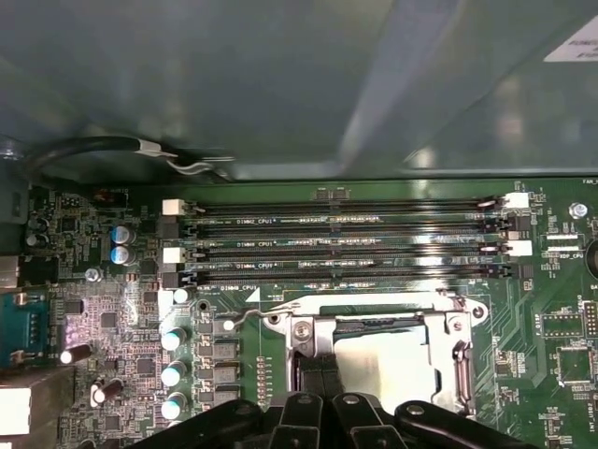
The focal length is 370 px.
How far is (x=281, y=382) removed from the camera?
16.6 cm

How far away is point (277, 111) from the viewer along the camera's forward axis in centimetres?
10.5

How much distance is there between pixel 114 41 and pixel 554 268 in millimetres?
196

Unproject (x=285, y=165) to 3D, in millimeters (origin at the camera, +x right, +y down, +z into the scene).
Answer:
(-5, -28, 162)

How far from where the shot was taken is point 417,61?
77 mm

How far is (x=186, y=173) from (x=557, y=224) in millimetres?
174

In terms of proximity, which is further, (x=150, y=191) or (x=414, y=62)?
(x=150, y=191)

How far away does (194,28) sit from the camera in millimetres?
67

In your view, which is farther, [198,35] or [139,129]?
[139,129]

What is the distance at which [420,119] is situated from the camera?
107mm

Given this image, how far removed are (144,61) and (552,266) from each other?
189 mm

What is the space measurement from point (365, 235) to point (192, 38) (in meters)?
0.120

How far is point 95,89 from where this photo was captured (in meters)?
0.089

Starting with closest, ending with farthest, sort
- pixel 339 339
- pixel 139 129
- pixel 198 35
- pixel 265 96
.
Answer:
pixel 198 35
pixel 265 96
pixel 139 129
pixel 339 339

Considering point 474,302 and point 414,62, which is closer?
point 414,62

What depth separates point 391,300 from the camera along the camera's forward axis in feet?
0.555

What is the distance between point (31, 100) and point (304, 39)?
0.239ft

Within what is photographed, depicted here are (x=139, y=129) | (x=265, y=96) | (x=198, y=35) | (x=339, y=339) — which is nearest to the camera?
(x=198, y=35)

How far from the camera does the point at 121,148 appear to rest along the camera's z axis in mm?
122

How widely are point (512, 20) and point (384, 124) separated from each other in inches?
2.00

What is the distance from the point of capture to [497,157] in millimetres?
149

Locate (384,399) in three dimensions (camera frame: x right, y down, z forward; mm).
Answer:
(38, 74, 160)

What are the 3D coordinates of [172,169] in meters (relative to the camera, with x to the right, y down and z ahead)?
(-0.053, -0.025, 0.157)
